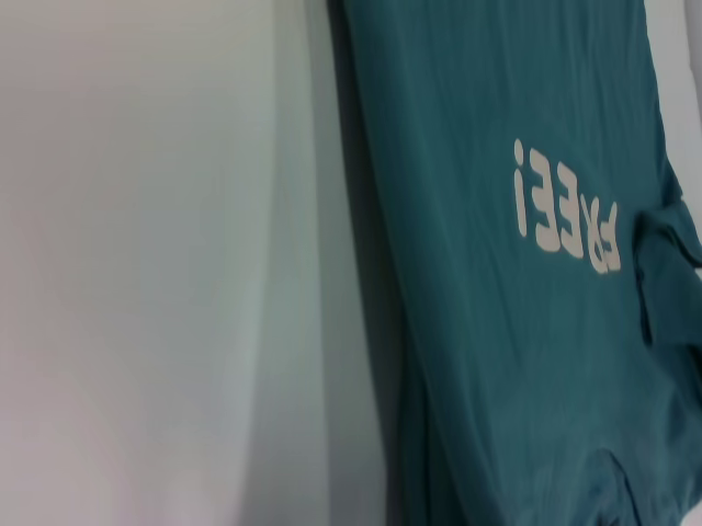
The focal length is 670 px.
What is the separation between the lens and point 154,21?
0.172m

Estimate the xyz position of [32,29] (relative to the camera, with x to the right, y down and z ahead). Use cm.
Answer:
(-6.7, -5.1, 14.5)

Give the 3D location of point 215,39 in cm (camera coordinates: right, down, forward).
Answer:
(-3.6, -6.4, 18.8)

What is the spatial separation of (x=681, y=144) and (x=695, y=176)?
0.218 ft

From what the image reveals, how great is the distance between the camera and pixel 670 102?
27.61 inches

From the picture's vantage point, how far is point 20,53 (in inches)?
5.59

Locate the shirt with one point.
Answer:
[527, 330]

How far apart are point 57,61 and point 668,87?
70.5cm

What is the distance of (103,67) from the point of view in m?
0.158

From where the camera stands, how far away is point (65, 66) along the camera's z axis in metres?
0.150

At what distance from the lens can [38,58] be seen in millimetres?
145

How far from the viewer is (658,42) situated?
2.279 ft

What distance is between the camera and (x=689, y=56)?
2.848ft
